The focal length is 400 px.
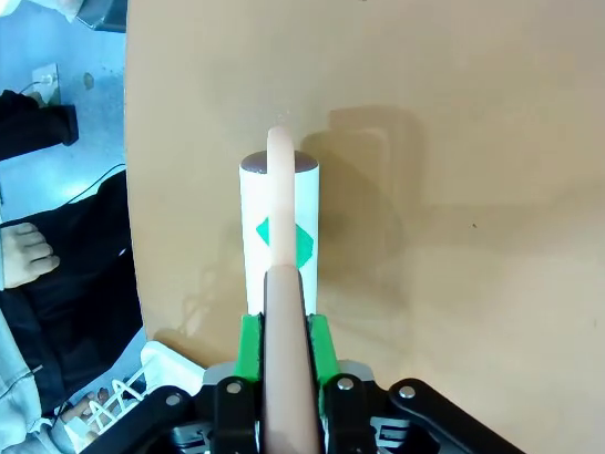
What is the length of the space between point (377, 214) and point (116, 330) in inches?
28.83

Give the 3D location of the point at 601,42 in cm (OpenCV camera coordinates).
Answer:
(13.0, -8.0, 12.6)

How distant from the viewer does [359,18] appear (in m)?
0.171

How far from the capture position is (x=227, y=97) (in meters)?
0.223

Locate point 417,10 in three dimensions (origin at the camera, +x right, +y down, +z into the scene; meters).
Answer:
(0.052, -0.098, 0.158)

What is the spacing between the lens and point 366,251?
0.712ft

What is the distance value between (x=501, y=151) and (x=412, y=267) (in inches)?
3.03

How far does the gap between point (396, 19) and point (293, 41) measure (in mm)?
56

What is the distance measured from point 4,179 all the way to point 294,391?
8.211ft

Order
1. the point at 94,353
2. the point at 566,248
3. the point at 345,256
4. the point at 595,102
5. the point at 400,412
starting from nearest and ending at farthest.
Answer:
the point at 400,412 → the point at 595,102 → the point at 566,248 → the point at 345,256 → the point at 94,353

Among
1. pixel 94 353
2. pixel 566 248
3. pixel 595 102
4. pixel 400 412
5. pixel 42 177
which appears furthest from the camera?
pixel 42 177

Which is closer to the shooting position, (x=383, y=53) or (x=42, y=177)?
(x=383, y=53)

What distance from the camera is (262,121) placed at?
0.218 m

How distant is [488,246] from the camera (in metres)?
0.182

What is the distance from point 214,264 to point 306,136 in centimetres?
12.2

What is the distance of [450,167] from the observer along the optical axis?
17.8 centimetres

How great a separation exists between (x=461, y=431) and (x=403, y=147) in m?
0.135

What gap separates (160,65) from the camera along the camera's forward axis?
23.9 centimetres

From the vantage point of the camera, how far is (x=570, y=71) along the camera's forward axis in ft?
0.451

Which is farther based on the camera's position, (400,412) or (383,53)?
(383,53)

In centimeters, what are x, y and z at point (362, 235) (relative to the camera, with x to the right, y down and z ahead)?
(3.2, 0.5, 21.4)

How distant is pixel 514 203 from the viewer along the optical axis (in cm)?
16.8

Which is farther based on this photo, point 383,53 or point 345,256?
point 345,256
